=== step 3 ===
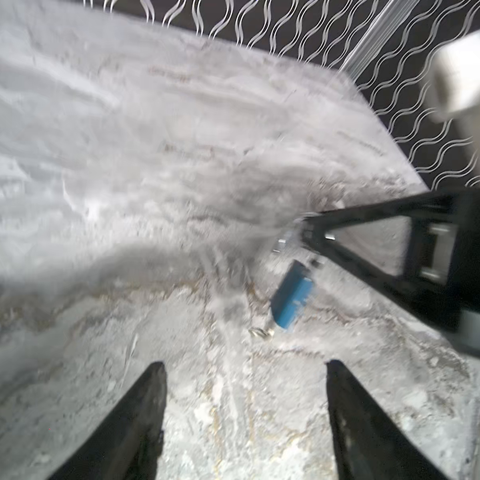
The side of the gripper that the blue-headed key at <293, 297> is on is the right.
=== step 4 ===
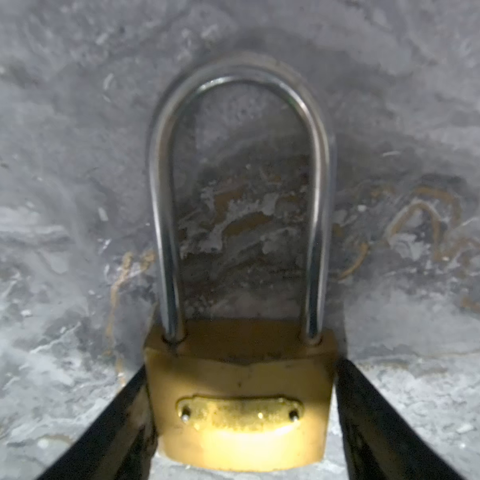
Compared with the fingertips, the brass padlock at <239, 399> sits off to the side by 0.2 centimetres to the left.
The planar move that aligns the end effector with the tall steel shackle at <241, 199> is 0.1 centimetres to the left and 6.0 centimetres up.
